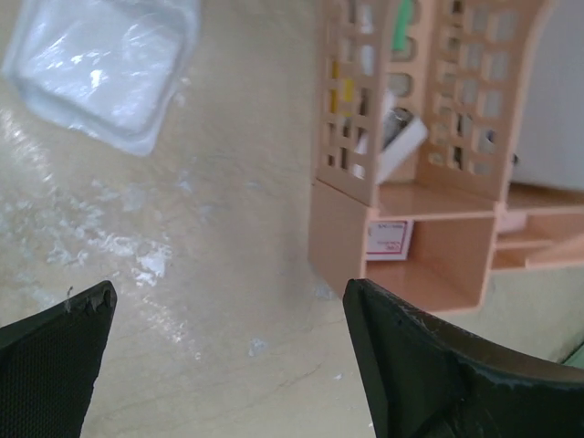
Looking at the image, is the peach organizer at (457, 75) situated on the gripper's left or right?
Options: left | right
right
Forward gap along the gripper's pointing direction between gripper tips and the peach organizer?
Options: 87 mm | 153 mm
153 mm
